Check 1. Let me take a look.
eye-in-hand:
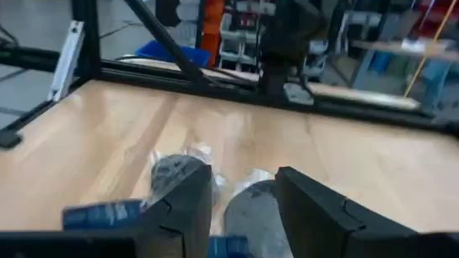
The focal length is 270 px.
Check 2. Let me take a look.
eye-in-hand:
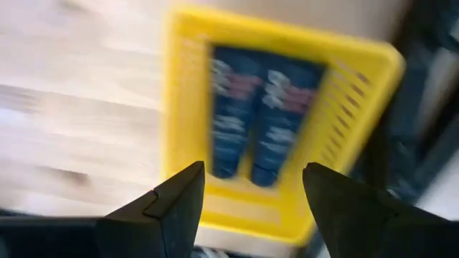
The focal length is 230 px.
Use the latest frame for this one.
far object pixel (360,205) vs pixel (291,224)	pixel (291,224)
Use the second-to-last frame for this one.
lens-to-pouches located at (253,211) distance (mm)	273
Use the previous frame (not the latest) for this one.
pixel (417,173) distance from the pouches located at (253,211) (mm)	292
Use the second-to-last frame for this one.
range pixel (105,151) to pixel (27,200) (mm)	105
